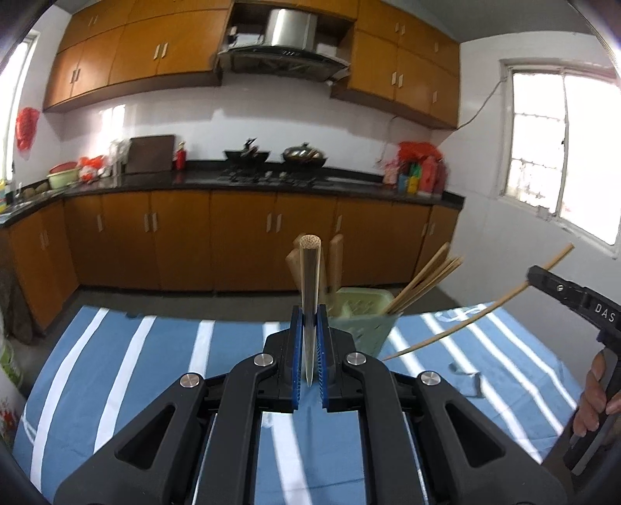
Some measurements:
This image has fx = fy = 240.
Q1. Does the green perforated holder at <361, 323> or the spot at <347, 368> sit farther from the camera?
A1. The green perforated holder at <361, 323>.

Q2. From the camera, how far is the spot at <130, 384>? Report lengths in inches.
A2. 10.2 in.

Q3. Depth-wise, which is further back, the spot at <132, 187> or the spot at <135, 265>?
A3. The spot at <135, 265>.

